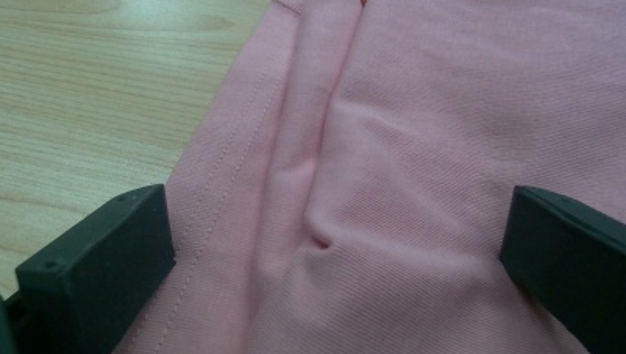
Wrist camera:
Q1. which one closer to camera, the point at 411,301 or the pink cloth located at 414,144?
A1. The point at 411,301

